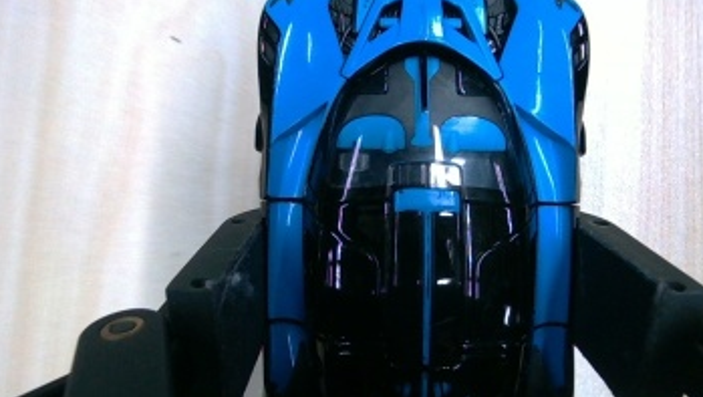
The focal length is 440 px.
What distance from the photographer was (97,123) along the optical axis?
0.470 feet

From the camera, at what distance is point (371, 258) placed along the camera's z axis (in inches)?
2.95

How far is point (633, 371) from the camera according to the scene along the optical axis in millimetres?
66

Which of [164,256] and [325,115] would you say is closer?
[325,115]

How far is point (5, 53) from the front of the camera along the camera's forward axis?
0.149 m

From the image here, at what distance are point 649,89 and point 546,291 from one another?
8.3 cm

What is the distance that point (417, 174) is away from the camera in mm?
74

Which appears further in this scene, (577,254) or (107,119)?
(107,119)

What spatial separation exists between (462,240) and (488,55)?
0.033 m

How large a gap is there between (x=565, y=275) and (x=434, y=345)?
27 millimetres

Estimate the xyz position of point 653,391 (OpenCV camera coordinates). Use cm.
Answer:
(4.7, 3.0, 6.5)

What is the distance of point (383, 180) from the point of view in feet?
0.247

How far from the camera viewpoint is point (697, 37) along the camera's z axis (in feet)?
0.391

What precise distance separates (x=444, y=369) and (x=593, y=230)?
0.037 meters

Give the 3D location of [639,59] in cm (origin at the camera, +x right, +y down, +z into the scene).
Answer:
(8.3, -4.0, 12.1)

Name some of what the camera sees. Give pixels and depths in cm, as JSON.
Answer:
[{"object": "toy car", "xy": [422, 198], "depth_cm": 7.3}]

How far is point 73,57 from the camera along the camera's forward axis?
14.6 centimetres
